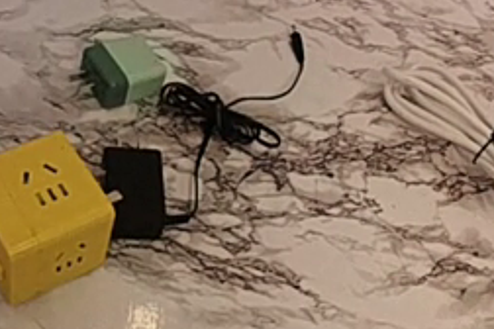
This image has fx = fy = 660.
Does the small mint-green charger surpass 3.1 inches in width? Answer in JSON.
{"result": false}

